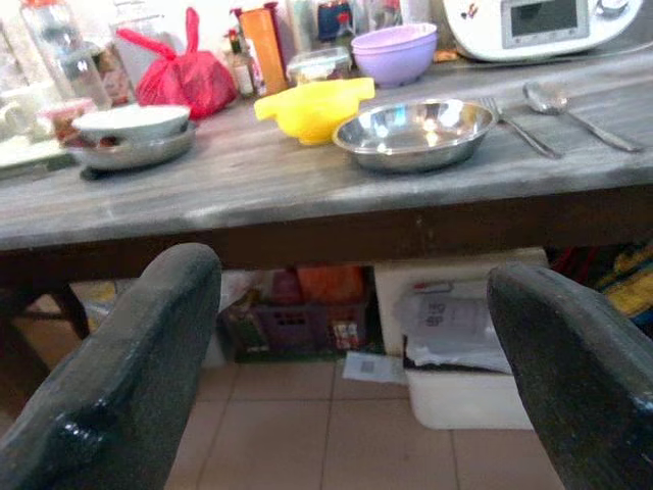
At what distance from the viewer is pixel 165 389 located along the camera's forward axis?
6.8 centimetres

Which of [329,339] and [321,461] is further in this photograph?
[329,339]

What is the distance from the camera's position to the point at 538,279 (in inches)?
3.40

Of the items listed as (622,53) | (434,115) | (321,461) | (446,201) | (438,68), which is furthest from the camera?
(321,461)

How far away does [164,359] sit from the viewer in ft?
0.222

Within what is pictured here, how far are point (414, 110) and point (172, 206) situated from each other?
11.08 inches

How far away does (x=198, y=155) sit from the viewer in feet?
1.850

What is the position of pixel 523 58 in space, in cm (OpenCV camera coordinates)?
(30.2, -28.8, 64.2)

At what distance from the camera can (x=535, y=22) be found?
2.084 ft

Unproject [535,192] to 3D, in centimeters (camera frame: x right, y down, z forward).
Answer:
(17.2, -4.2, 34.5)

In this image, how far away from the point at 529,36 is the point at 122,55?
0.829 m

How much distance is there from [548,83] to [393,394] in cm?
76.1

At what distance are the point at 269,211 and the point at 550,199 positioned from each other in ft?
0.813

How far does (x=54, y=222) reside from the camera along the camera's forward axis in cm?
45.2

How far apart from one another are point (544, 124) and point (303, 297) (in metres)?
0.775

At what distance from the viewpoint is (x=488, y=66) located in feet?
2.247

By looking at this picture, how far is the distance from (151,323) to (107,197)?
48.6 cm

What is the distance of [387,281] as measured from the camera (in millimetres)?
966

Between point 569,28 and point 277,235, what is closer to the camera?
point 277,235

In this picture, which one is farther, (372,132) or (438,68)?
(438,68)

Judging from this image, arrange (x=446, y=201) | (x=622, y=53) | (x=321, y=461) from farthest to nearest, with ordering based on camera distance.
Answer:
(x=321, y=461) > (x=622, y=53) > (x=446, y=201)

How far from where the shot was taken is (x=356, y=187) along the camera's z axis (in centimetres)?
38.5

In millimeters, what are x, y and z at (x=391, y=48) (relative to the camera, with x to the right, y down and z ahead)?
(95, -302, 640)
